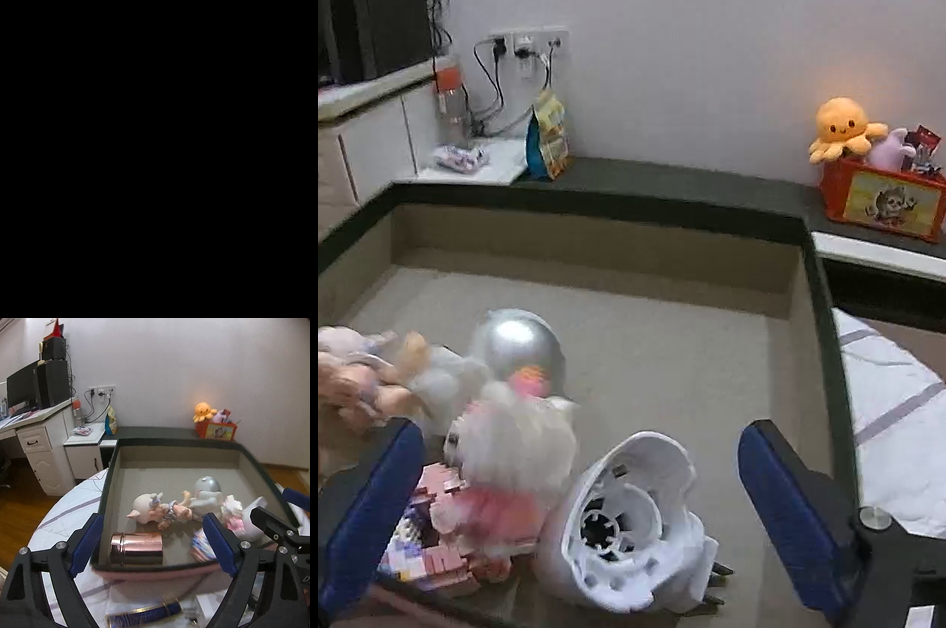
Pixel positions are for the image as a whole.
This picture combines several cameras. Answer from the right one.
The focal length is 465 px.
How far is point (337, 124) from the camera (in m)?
0.866
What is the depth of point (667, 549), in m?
0.116
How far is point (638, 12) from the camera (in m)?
0.995
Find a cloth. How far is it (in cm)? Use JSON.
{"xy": [926, 466], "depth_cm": 16.0}
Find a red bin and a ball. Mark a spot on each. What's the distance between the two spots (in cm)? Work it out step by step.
Red bin: pixel (889, 199), depth ≈ 87.7 cm
Ball: pixel (520, 349), depth ≈ 16.2 cm
Difference in the image plane ≈ 78.3 cm
Depth difference = 87.7 - 16.2 = 71.5 cm
Straight-line distance = √(difference in the image plane² + depth difference²) = √(78.3² + 71.5²) = 106.0 cm
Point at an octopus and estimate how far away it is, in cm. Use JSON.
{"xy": [844, 128], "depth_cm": 86.6}
